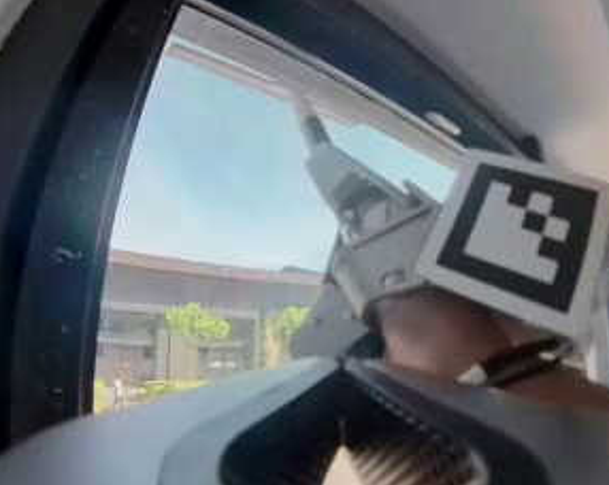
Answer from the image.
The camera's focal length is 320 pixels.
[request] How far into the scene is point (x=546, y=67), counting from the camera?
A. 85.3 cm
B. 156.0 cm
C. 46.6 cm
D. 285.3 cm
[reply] C
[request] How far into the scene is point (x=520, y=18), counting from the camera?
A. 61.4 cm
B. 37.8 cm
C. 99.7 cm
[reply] B
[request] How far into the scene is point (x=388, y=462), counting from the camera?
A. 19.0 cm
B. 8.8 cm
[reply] B
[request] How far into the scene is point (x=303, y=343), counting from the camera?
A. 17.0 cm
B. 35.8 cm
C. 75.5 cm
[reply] A
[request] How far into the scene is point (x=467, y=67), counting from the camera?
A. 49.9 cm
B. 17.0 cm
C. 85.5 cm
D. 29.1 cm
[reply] A
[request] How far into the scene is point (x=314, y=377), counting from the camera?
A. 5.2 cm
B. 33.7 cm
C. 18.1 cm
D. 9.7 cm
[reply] D
